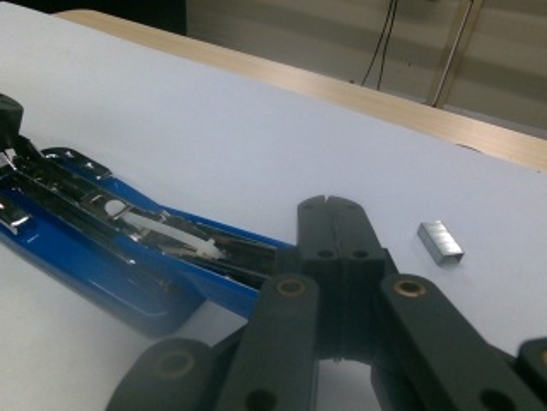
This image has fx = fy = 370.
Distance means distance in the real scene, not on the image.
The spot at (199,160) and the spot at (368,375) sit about 16.1 cm from each other.
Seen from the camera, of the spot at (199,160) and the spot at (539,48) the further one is the spot at (539,48).
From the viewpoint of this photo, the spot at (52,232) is 17.2 cm away.
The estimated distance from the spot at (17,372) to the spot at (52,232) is 6.0 cm.
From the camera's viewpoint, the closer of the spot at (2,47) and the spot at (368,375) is the spot at (368,375).
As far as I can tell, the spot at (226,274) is 13.0 cm from the camera.
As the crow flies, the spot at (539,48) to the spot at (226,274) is 136.8 cm.
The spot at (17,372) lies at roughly 13.7 cm from the camera.
